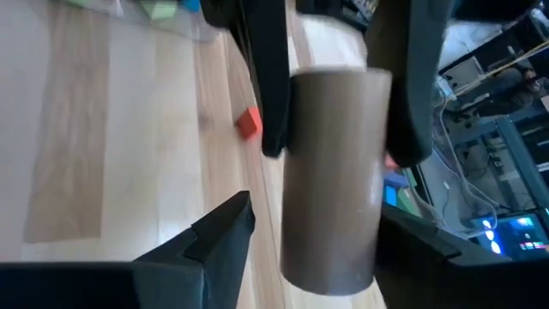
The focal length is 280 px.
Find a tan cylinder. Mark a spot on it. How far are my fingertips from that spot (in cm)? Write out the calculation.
Where the fingertips would meet: at (307, 202), depth ≈ 10.9 cm
Tan cylinder: at (332, 196), depth ≈ 7.4 cm
Forward = object depth - fingertip depth = 7.4 - 10.9 = -3.5 cm
Right of the fingertips ≈ 0.3 cm
Down from the fingertips ≈ -0.7 cm
Total distance = √(forward² + right² + down²) = √((-3.5)² + 0.3² + (-0.7)²) = 3.6 cm
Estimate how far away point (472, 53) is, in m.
2.955
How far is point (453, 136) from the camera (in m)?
3.091
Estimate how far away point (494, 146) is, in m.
2.817
